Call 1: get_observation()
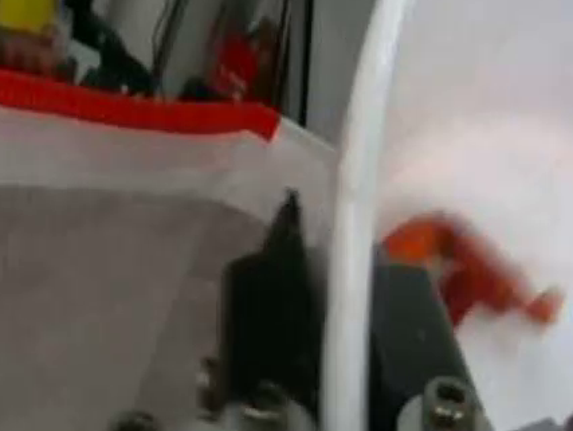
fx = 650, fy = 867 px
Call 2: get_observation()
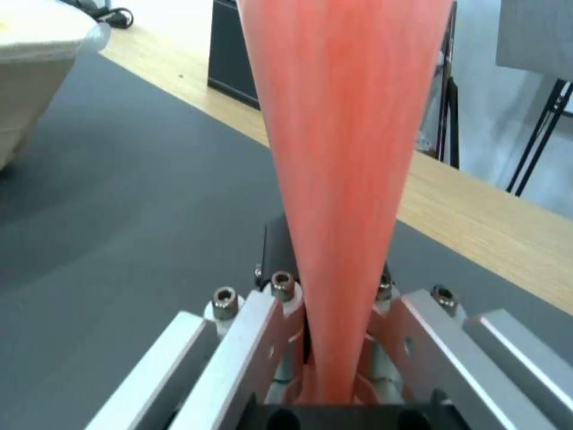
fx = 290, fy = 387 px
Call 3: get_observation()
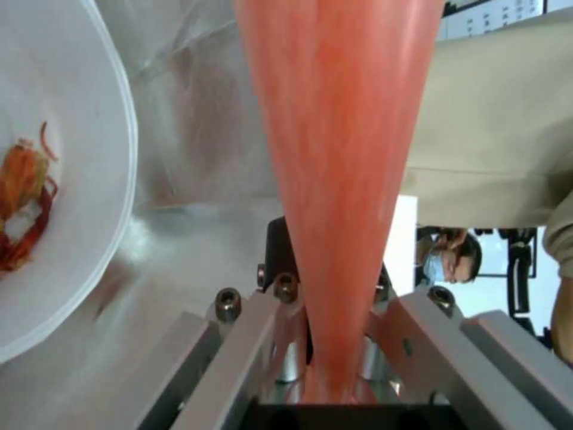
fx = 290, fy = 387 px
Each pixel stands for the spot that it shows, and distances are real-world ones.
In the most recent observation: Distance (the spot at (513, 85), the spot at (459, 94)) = 0.083 m
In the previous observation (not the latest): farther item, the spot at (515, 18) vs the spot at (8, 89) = The spot at (515, 18)
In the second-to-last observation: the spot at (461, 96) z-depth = 2.015 m
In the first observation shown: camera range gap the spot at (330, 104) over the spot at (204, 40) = 0.470 m
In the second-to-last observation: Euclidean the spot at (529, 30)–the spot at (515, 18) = 0.090 m
